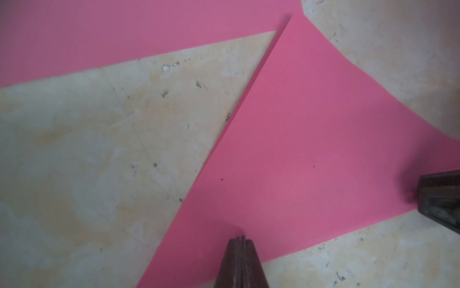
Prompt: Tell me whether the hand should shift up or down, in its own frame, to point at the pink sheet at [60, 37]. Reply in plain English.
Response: For pointing at the pink sheet at [60, 37], the required vertical shift in the tool frame is up.

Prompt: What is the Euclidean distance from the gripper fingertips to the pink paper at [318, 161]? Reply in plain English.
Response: The distance from the fingertips to the pink paper at [318, 161] is 6.9 cm.

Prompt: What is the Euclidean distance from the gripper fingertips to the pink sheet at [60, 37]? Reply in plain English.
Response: The distance from the fingertips to the pink sheet at [60, 37] is 14.1 cm.

